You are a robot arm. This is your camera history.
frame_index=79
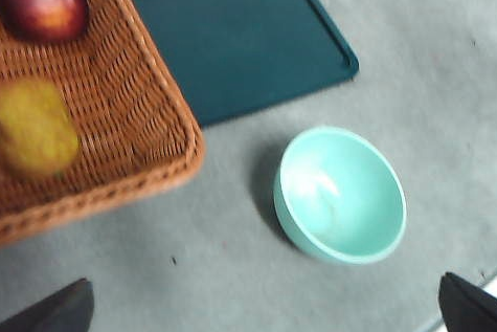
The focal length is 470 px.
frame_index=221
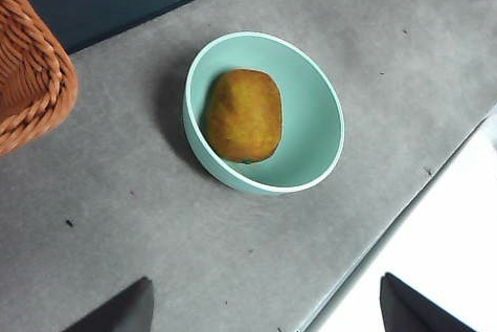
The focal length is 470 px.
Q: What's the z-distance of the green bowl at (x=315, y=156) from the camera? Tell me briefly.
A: 35.5 cm, roughly.
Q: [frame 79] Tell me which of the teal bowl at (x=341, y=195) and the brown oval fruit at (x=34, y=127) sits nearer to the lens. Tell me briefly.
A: The brown oval fruit is closer.
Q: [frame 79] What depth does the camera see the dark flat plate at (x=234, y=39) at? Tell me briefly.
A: It's 49.4 cm away.
